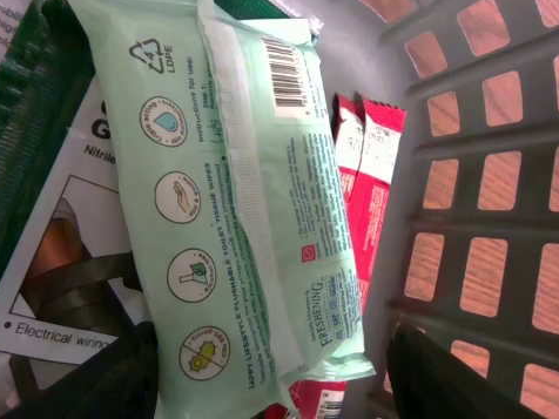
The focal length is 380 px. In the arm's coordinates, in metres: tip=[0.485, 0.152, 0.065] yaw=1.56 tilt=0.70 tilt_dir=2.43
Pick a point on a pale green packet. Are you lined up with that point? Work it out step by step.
Pale green packet: at (189, 242)
Going straight down, the gripper lands at: (261, 339)
Error right in the image ≈ -0.017 m
Error up in the image ≈ 0.026 m
Image right, in the arm's axes = (cos(yaw), sin(yaw)) = (cos(1.56), sin(1.56)) = (0.011, 1.000)
Image up, in the arm's axes = (-sin(yaw), cos(yaw)) = (-1.000, 0.011)
Move = error right · image right + error up · image up = -0.017 · (0.011, 1.000) + 0.026 · (-1.000, 0.011) = (-0.026, -0.017) m
Target = tip + move = (0.485, 0.152) + (-0.026, -0.017) = (0.459, 0.135) m
Distance to move = √((-0.026)² + (-0.017)²) = 0.031 m
Lined up (within 0.02 m)? 0.031 ≥ 0.02, so no
